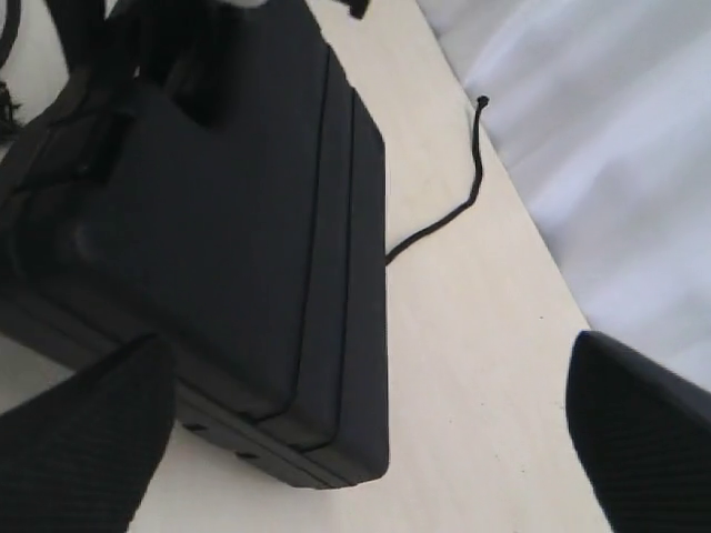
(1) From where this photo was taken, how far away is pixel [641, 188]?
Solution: 566 millimeters
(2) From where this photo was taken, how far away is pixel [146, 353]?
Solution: 105 millimeters
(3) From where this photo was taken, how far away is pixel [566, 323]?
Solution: 626 millimeters
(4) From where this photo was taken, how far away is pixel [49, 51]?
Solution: 367 millimeters
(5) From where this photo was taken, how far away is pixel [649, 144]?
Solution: 557 millimeters
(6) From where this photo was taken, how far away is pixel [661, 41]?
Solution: 540 millimeters
